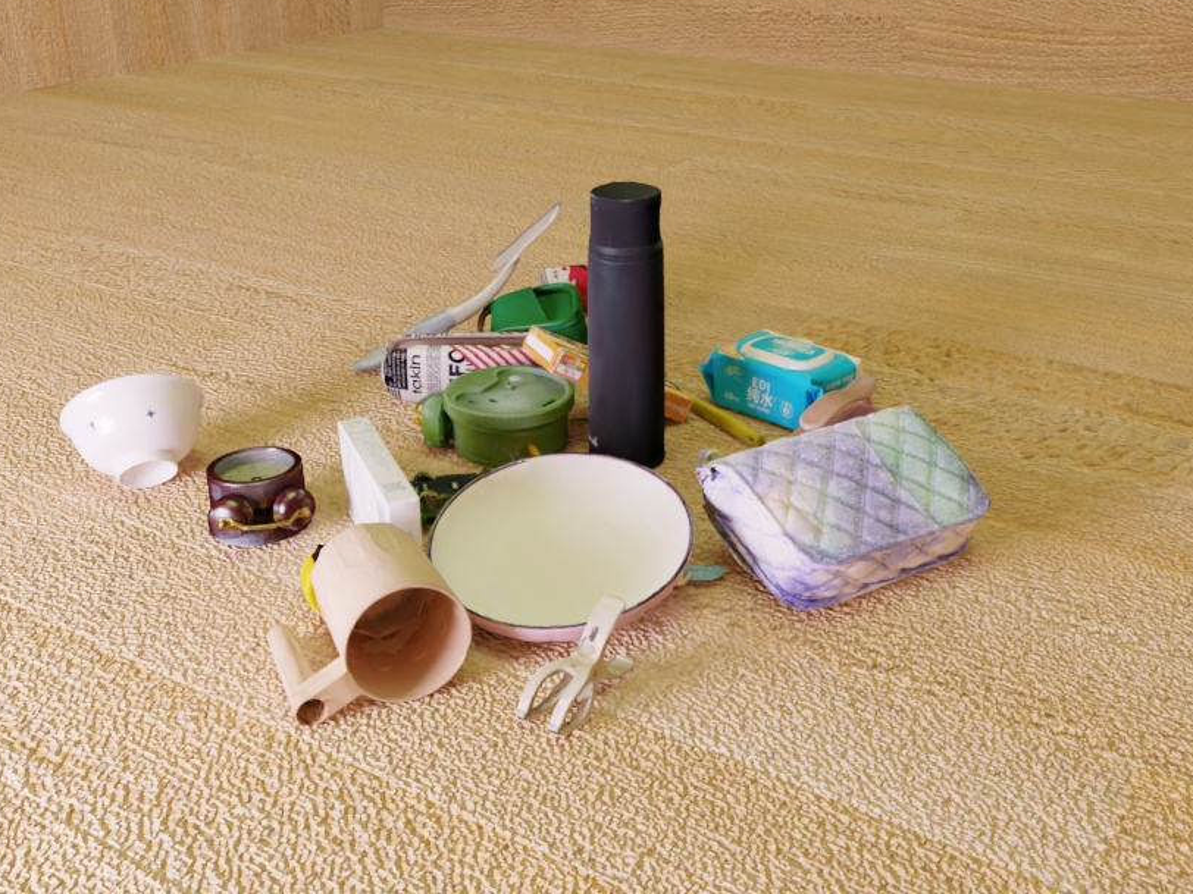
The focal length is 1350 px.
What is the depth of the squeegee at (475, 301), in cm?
141.4
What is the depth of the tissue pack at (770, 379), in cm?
127.9
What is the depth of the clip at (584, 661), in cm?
85.8
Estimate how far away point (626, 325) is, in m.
1.124
